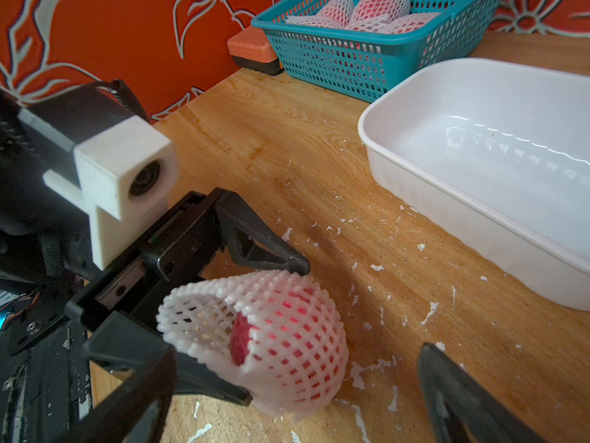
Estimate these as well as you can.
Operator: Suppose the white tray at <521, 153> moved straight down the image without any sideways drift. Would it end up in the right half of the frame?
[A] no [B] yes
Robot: B
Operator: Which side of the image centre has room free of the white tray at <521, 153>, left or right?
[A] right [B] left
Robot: B
